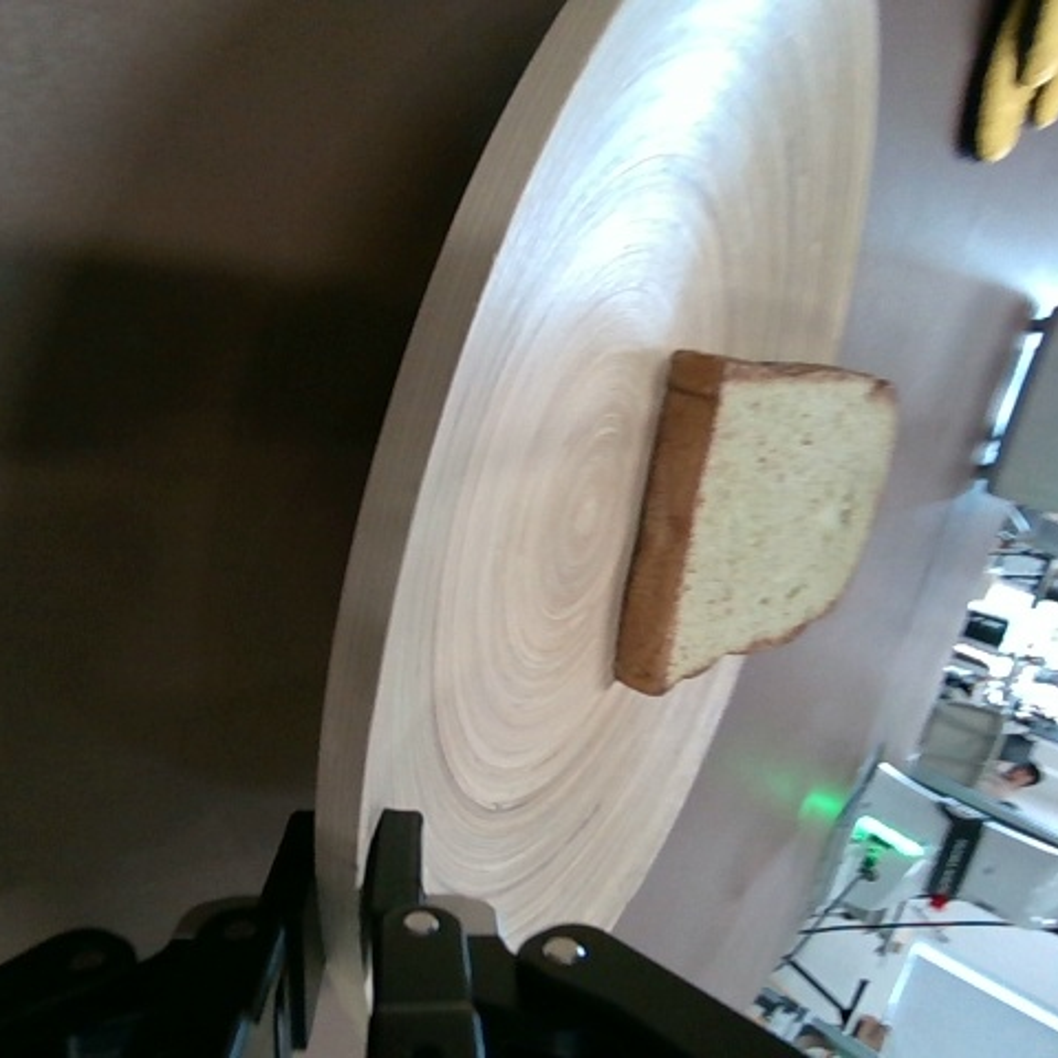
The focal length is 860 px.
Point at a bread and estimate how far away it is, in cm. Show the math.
Location: (765, 519)
Endpoints: (731, 653), (789, 364)
Size in the image = √((789 - 731)² + (653 - 364)²) = 295 px
True size ≈ 9.9 cm
Distance from the camera = focal length × true size / size in the image = 860 × 9.9 / 295 = 28.9 cm
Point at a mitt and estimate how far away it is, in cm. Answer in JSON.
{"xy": [1028, 78], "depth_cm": 47.5}
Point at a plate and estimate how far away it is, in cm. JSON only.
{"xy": [534, 552], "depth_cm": 22.5}
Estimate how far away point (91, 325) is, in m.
0.136
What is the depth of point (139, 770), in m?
0.173
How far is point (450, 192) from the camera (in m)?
0.189
